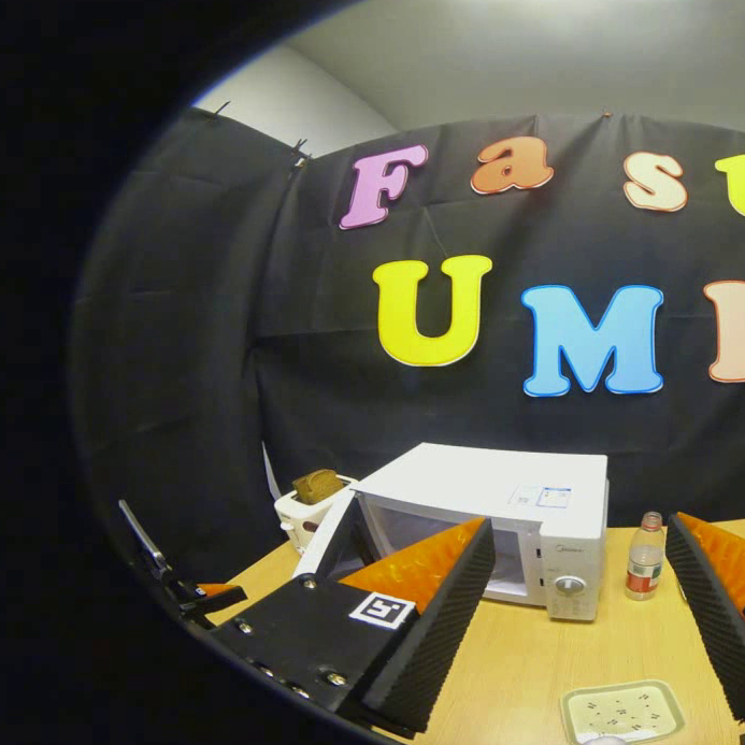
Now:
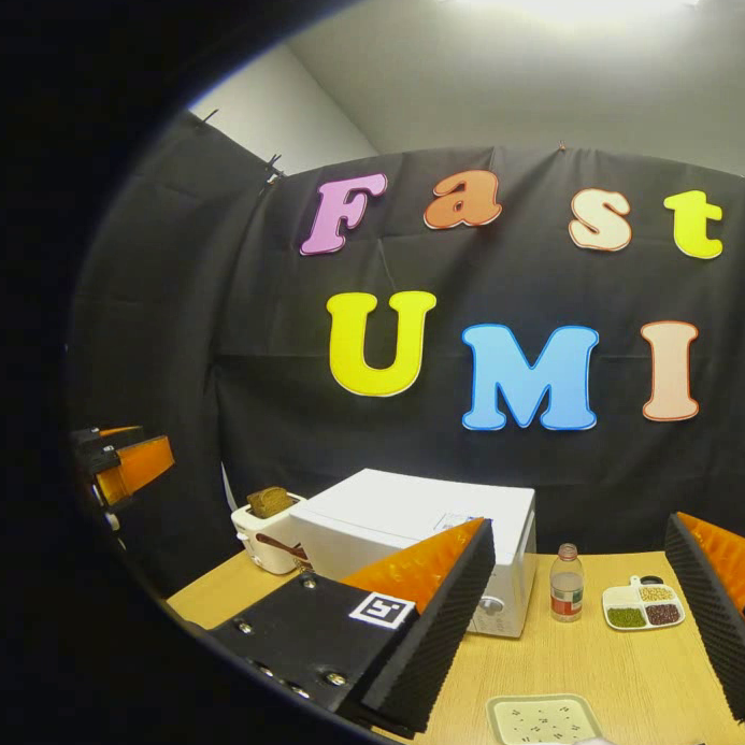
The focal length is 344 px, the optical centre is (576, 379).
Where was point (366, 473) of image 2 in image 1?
[422, 448]
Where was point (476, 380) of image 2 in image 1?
[538, 343]
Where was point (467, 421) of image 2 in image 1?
[529, 388]
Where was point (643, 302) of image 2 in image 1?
[704, 262]
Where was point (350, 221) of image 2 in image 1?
[392, 193]
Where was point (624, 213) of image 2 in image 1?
[677, 175]
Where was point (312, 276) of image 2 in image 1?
[354, 250]
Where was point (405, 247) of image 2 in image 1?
[454, 213]
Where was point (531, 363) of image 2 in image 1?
[595, 325]
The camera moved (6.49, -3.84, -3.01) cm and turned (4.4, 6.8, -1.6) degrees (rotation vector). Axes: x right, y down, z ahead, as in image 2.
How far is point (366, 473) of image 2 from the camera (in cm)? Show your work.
Match in image 1: (422, 448)
Lens distortion: too large to triangulate
Estimated depth ≈ 63.7 cm
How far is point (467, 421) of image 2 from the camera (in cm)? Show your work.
Match in image 1: (529, 388)
Lens distortion: too large to triangulate
Estimated depth ≈ 82.6 cm
